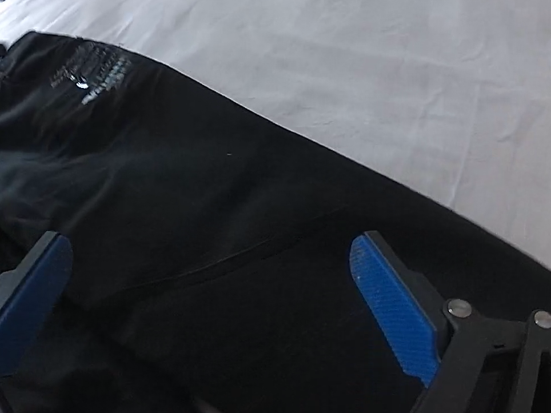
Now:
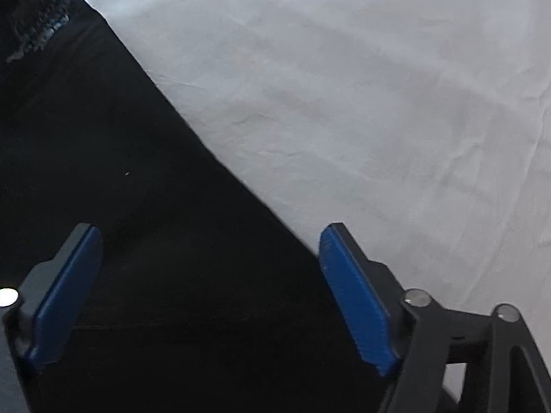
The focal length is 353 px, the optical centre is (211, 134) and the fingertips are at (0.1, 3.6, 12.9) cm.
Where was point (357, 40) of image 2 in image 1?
[345, 50]
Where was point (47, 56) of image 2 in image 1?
[123, 93]
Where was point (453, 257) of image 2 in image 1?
[443, 156]
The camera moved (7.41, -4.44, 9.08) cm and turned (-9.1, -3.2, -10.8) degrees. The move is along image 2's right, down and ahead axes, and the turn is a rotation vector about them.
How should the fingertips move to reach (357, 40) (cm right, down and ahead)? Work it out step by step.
Same point in image 1: (345, 50)
Lens distortion: too large to triangulate
Estimated depth ≈ 22.0 cm
Right of the camera ≈ 10.0 cm
Down from the camera ≈ -6.4 cm
From the fingertips = (right, down, depth) − fingertips = (10.0, -6.4, 22.0) − (0.1, 3.6, 12.9) = (9.9, -10.0, 9.1) cm
Would the fingertips close on that exact spot? no
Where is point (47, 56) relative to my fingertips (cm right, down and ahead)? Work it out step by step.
Same point in image 1: (123, 93)
Lens distortion: too large to triangulate
Estimated depth ≈ 23.4 cm
Right of the camera ≈ -12.0 cm
Down from the camera ≈ -5.7 cm
From the fingertips = (right, down, depth) − fingertips = (-12.0, -5.7, 23.4) − (0.1, 3.6, 12.9) = (-12.1, -9.3, 10.5) cm
Would the fingertips close on that exact spot? no
